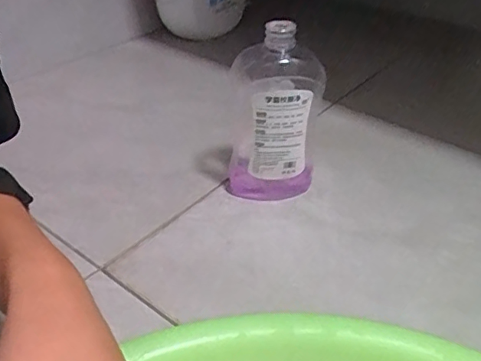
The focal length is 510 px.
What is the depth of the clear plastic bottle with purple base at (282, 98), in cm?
49.5
